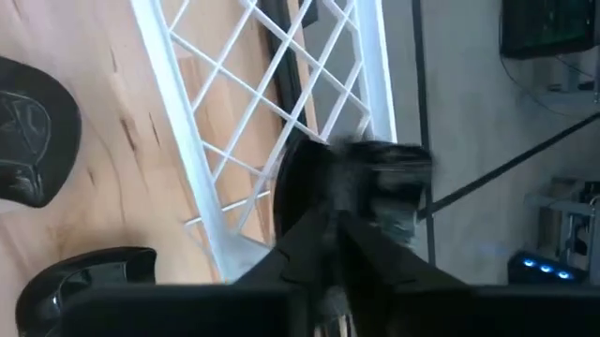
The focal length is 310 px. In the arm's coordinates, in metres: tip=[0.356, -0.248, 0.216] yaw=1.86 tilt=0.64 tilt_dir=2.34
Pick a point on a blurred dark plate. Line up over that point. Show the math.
Blurred dark plate: at (361, 183)
Spot straight below the gripper: (187, 173)
Error right in the image: about 0.008 m
Error up in the image: about 0.014 m, ignoring height (the point only appears below the landing spot because of the viewpoint)
Image right, in the arm's axes = (cos(yaw), sin(yaw)) = (cos(1.86), sin(1.86)) = (-0.285, 0.958)
Image up, in the arm's axes = (-sin(yaw), cos(yaw)) = (-0.958, -0.285)
Move = error right * image right + error up * image up = 0.008 * (-0.285, 0.958) + 0.014 * (-0.958, -0.285) = (-0.016, 0.004) m
Target = tip + move = (0.356, -0.248) + (-0.016, 0.004) = (0.340, -0.244) m
Length of the move = sqrt((-0.016)^2 + 0.004^2) = 0.016 m
Lined up before moving (within 0.02 m)? 0.016 < 0.02, so yes
